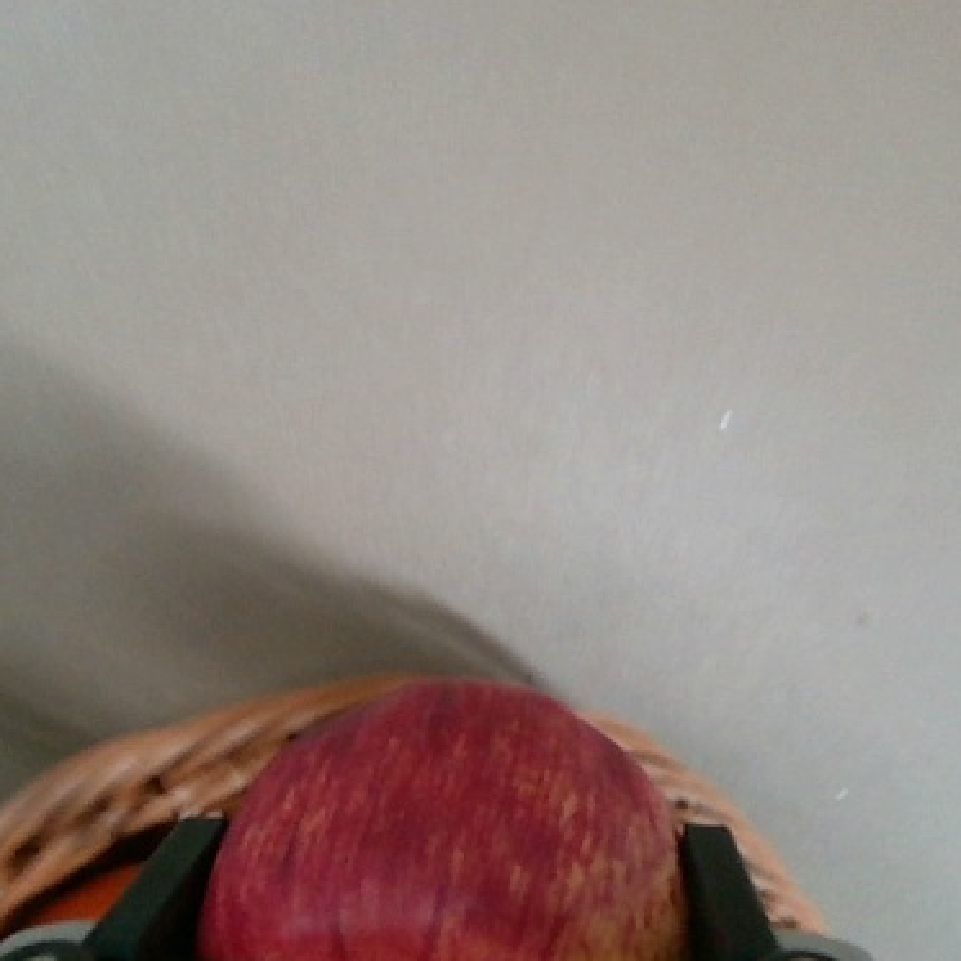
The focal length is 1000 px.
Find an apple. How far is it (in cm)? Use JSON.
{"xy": [444, 939], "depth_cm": 11.5}
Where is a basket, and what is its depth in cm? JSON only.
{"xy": [124, 789], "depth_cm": 19.1}
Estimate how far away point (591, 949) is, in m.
0.118
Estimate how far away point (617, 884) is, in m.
0.123
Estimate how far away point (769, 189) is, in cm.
27.2
